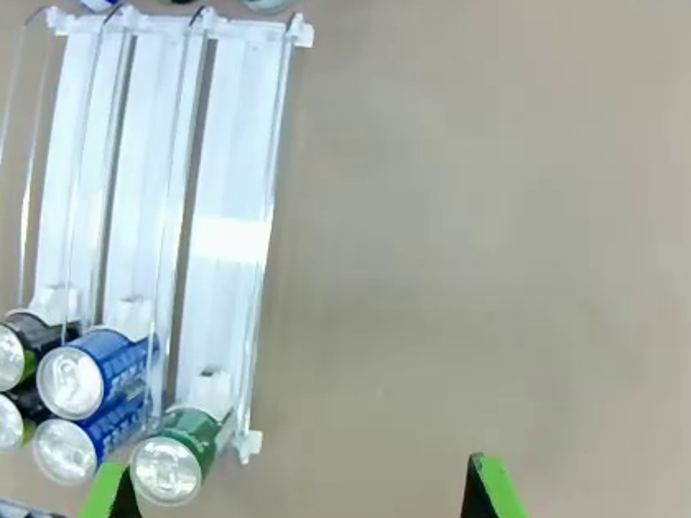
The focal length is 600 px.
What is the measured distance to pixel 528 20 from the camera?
19.64 inches

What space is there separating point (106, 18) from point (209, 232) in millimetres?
225

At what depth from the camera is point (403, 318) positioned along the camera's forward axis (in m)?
0.515

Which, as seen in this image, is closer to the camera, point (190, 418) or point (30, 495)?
point (190, 418)

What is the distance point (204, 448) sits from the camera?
400mm

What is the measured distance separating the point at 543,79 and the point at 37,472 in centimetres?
62.1

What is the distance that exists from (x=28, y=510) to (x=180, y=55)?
2.043ft

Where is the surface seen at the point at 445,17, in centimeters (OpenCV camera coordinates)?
(9.0, -21.5, 49.9)

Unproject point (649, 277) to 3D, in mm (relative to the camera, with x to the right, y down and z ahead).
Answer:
(285, 14, 513)

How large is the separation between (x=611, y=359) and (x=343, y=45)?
37.4cm

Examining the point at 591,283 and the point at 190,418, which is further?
the point at 591,283

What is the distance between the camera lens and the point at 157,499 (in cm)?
37.9

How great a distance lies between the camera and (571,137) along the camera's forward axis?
506 mm

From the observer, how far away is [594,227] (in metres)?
0.510

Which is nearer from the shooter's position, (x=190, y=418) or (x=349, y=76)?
(x=190, y=418)

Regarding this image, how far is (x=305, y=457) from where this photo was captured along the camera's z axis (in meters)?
0.524

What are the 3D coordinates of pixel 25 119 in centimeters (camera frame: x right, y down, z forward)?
(-30.4, -13.7, 50.6)

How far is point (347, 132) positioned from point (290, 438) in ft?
0.904

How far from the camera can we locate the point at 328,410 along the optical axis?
52.1 centimetres

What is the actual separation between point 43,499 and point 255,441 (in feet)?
0.809

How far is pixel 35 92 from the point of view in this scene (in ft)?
1.654
